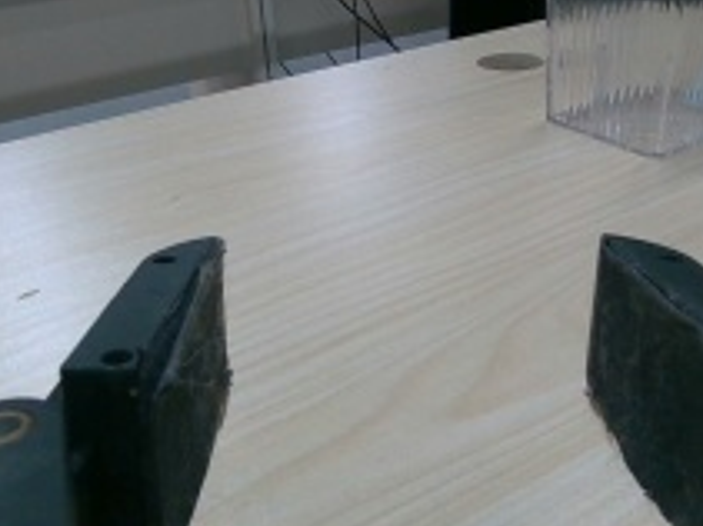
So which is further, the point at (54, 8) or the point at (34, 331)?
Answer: The point at (54, 8)
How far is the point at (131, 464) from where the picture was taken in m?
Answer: Around 0.071 meters
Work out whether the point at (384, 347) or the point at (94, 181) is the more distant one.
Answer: The point at (94, 181)
